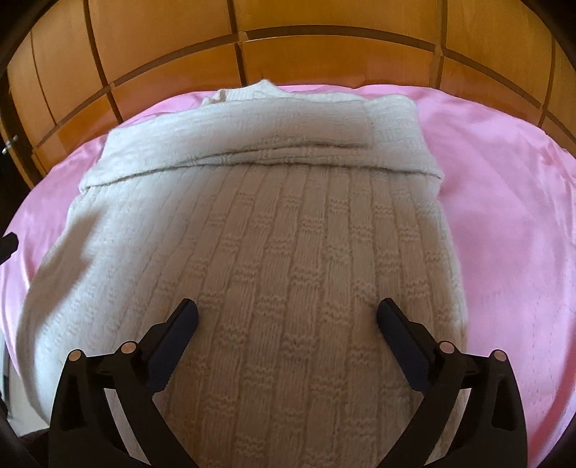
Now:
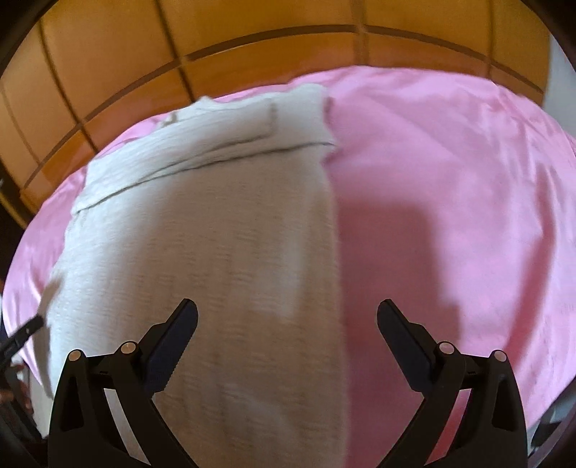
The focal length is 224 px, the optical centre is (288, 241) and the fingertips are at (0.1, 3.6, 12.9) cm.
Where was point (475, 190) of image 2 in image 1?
[545, 253]
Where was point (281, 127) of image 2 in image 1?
[380, 140]
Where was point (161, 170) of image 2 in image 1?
[209, 157]
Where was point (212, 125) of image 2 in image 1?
[285, 115]
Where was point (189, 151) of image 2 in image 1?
[252, 140]
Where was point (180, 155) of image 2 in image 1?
[240, 143]
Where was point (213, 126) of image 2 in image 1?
[288, 116]
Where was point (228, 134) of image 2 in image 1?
[312, 131]
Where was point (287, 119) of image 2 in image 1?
[386, 131]
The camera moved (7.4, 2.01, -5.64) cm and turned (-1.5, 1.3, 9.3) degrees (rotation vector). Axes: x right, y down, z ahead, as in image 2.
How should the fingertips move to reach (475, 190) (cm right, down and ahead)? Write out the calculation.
Match in image 1: (545, 253)
Lens distortion: too large to triangulate
Estimated depth ≈ 18.2 cm
Right of the camera ≈ 21.4 cm
Down from the camera ≈ -5.8 cm
From the fingertips = (right, down, depth) − fingertips = (21.4, -5.8, 18.2) − (0.1, 3.6, 12.9) = (21.3, -9.4, 5.3) cm
Would the fingertips close on that exact spot? no
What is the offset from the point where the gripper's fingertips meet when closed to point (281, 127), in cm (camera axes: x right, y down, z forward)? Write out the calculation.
Match in image 1: (380, 140)
Lens distortion: too large to triangulate
Estimated depth ≈ 24.4 cm
Right of the camera ≈ -0.8 cm
Down from the camera ≈ -13.7 cm
From the fingertips = (right, down, depth) − fingertips = (-0.8, -13.7, 24.4) − (0.1, 3.6, 12.9) = (-0.9, -17.3, 11.5) cm
Would the fingertips close on that exact spot? no
